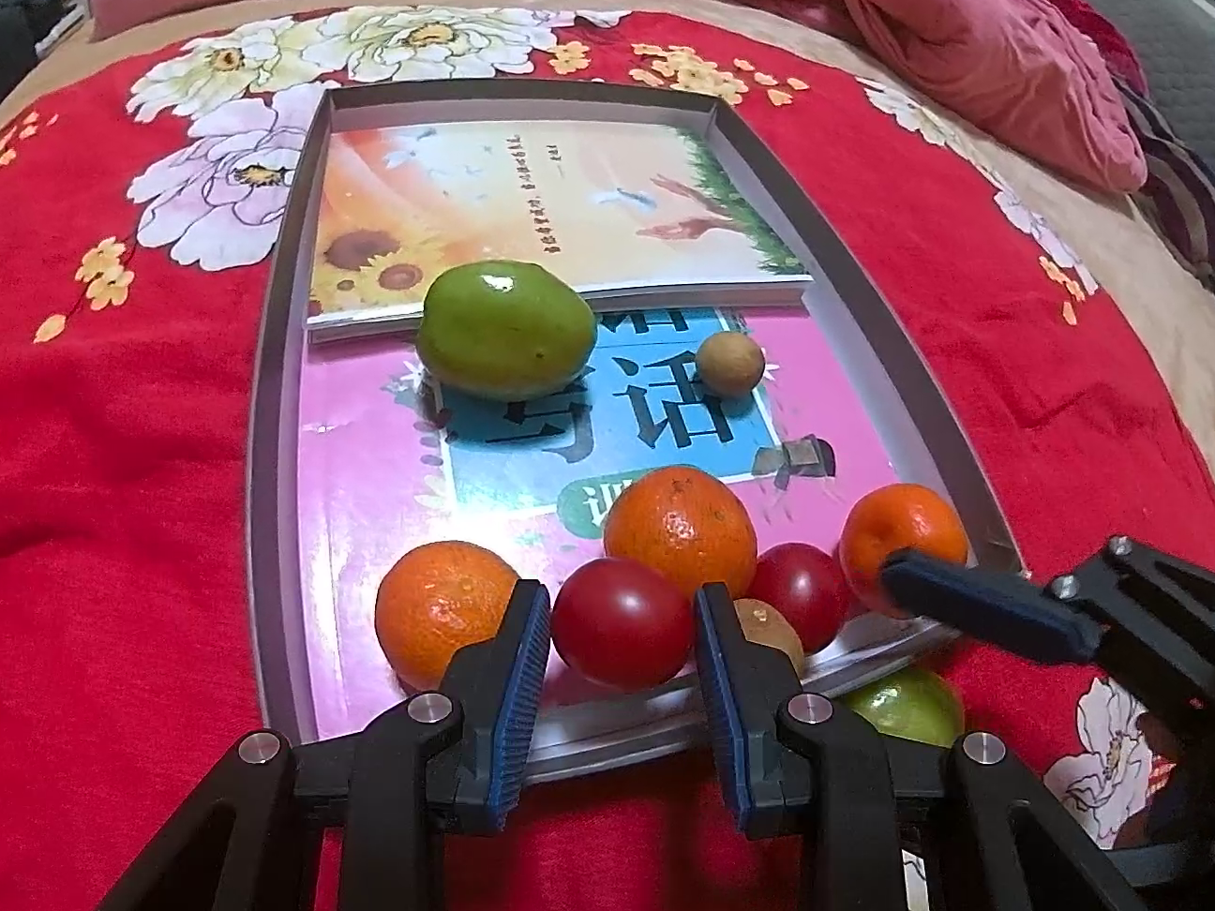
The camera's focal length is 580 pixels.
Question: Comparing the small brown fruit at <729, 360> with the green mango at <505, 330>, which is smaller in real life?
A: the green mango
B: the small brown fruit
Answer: B: the small brown fruit

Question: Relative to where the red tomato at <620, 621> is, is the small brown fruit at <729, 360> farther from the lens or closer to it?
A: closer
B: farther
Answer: B: farther

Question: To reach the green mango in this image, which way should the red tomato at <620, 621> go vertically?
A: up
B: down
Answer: A: up

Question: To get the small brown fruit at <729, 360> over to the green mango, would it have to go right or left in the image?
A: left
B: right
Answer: A: left

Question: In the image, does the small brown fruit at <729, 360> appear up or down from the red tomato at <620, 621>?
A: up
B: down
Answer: A: up

